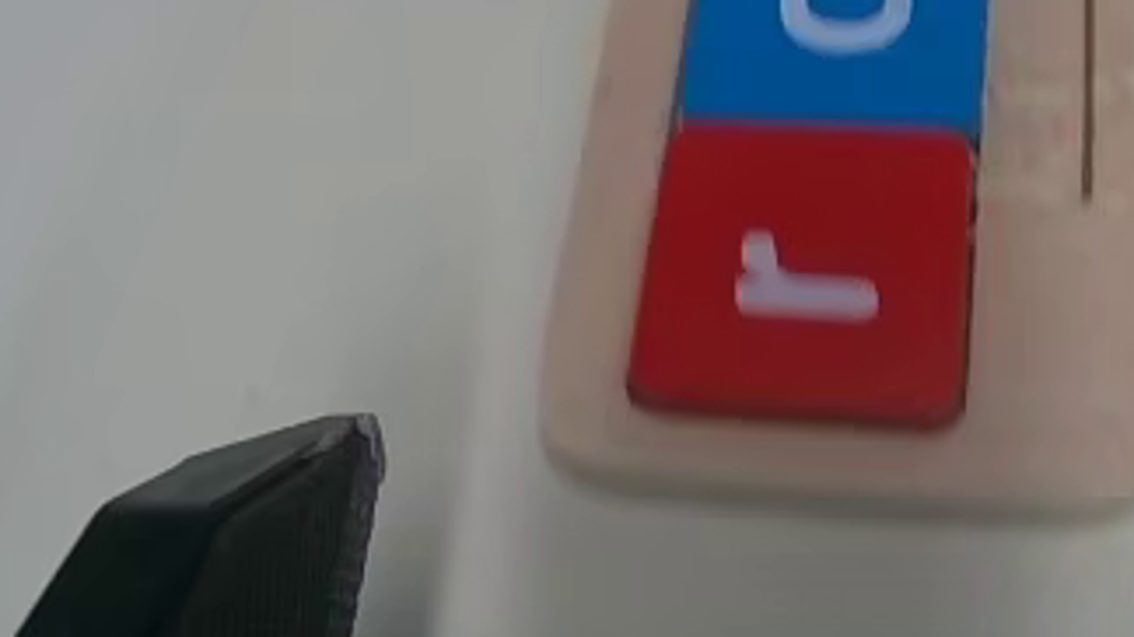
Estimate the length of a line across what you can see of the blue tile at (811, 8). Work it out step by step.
True size ≈ 3.1 cm
Opposite edges: (693, 1), (986, 19)
Apparent size = √((986 − 693)² + (19 − 1)²) = 294 px
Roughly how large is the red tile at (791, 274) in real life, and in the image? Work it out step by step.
True size ≈ 3.1 cm
Opposite edges: (649, 268), (967, 282)
Apparent size = √((967 − 649)² + (282 − 268)²) = 318 px
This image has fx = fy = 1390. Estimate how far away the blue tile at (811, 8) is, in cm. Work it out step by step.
Depth = focal length × true size ÷ apparent size = 1390 × 3.1 ÷ 294 = 14.7 cm
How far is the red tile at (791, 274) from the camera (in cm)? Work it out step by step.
Depth = focal length × true size ÷ apparent size = 1390 × 3.1 ÷ 318 = 13.6 cm
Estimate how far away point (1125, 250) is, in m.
0.136
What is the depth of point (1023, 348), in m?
0.133
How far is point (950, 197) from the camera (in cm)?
13.6
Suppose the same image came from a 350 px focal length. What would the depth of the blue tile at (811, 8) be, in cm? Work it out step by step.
Depth = focal length × true size ÷ apparent size = 350 × 3.1 ÷ 294 = 3.7 cm
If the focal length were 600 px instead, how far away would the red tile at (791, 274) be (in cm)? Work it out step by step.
Depth = focal length × true size ÷ apparent size = 600 × 3.1 ÷ 318 = 5.8 cm
